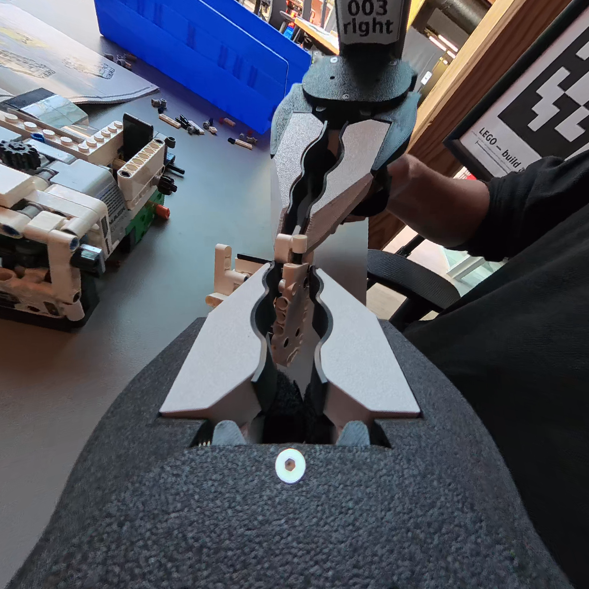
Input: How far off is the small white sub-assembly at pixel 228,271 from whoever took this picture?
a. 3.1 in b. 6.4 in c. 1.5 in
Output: b
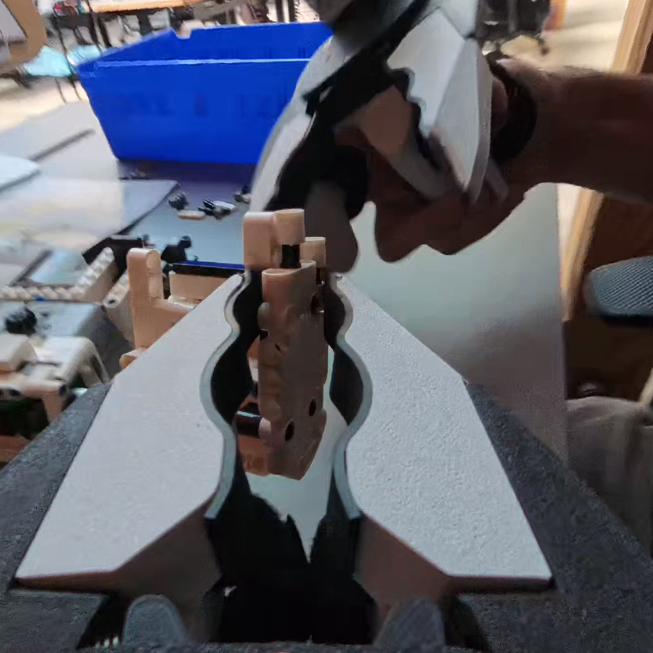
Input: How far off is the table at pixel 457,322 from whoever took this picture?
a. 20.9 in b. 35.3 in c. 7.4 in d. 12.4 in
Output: d
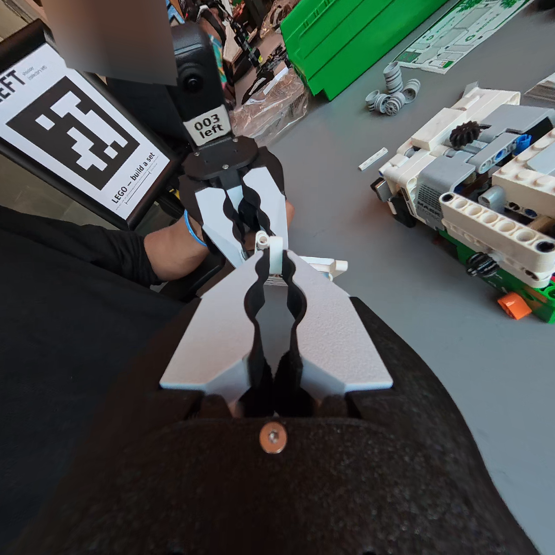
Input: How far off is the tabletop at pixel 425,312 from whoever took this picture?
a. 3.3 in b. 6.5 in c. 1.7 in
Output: b
